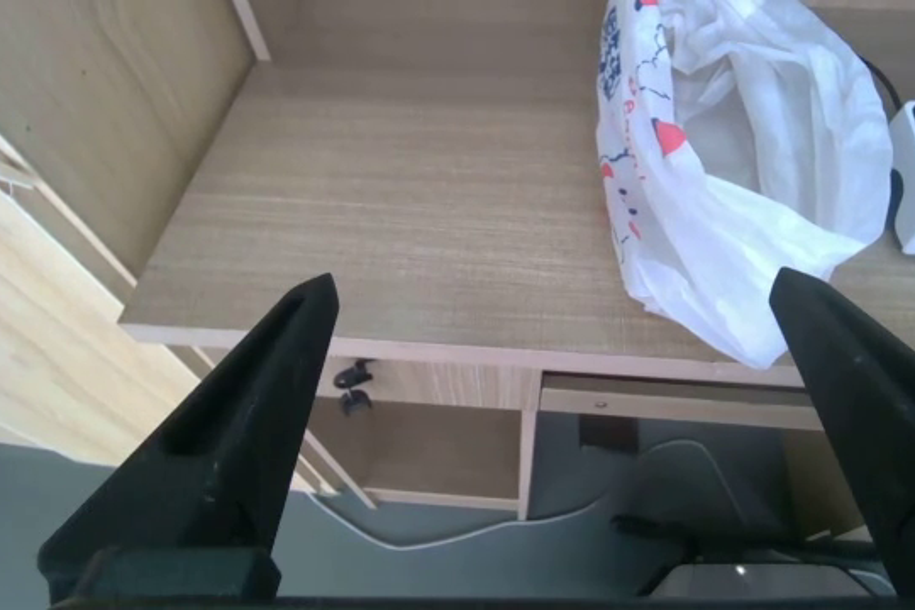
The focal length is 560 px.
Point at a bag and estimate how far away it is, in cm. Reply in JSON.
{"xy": [746, 141], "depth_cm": 48.8}
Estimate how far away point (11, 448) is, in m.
1.102
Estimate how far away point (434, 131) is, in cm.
51.5
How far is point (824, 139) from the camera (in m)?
0.414
